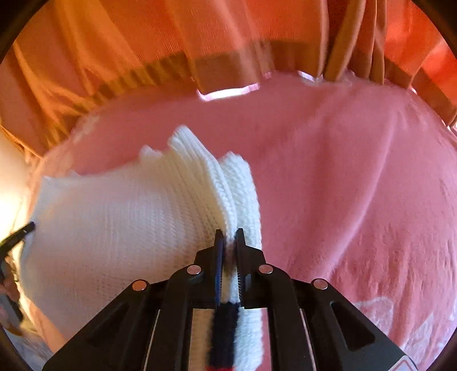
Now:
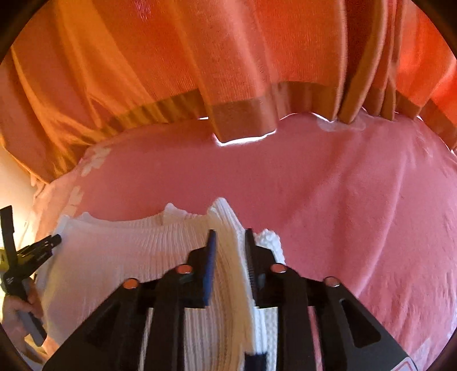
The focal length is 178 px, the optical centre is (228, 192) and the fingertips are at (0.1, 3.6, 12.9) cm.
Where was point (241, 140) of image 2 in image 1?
[223, 93]
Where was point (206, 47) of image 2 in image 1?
[188, 5]
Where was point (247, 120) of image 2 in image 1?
[227, 71]
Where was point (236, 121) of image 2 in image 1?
[217, 72]
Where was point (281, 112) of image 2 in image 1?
[264, 68]
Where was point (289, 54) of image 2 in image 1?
[270, 15]
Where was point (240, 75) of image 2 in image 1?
[219, 29]
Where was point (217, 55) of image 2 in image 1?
[197, 11]
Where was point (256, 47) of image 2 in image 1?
[236, 6]
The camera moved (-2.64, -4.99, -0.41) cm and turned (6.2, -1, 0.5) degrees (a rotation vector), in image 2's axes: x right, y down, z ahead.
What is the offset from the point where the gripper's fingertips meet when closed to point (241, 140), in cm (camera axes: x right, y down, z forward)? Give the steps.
Same point in image 1: (223, 93)
Lens distortion: too large to triangulate
Depth by eye ≈ 27.9 cm
Right of the camera ≈ 2.0 cm
Down from the camera ≈ -8.5 cm
From the fingertips = (right, down, depth) − fingertips = (2.0, -8.5, 27.9) − (0.1, 3.6, 12.9) = (1.9, -12.1, 15.0) cm
Would the fingertips close on that exact spot? no
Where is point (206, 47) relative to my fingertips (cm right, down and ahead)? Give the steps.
Same point in image 1: (188, 5)
Lens distortion: too large to triangulate
Depth by eye ≈ 15.4 cm
Right of the camera ≈ -2.6 cm
Down from the camera ≈ -17.0 cm
From the fingertips = (right, down, depth) − fingertips = (-2.6, -17.0, 15.4) − (0.1, 3.6, 12.9) = (-2.7, -20.6, 2.5) cm
Would the fingertips close on that exact spot? no
